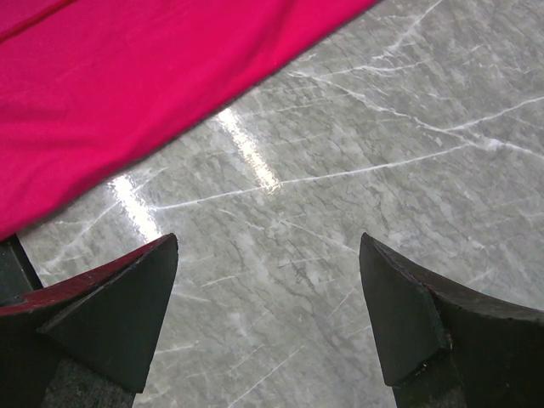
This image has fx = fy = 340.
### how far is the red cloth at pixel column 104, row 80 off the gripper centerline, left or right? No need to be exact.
Probably 17 centimeters to the left.

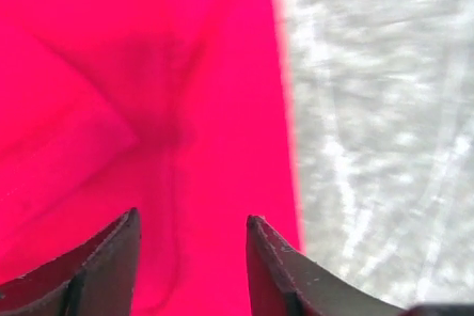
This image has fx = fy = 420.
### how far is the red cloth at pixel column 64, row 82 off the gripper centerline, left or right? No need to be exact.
Probably 7 centimeters to the left.

